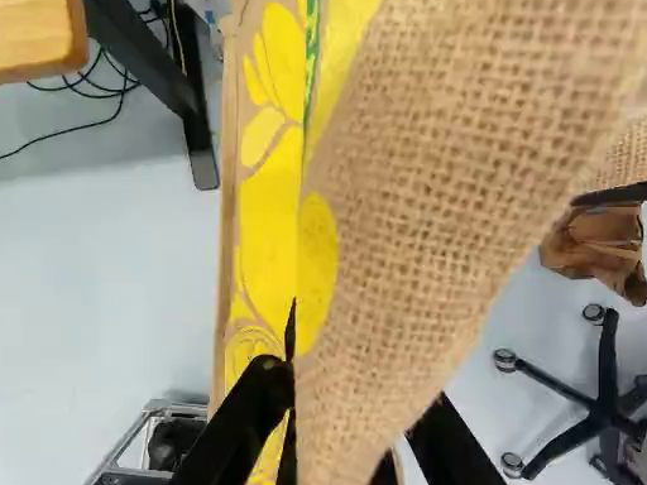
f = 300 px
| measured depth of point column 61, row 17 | 22.3 centimetres |
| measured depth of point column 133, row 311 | 92.1 centimetres |
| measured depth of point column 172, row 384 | 94.1 centimetres |
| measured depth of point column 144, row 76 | 57.3 centimetres |
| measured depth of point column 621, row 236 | 77.7 centimetres |
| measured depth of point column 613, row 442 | 99.1 centimetres |
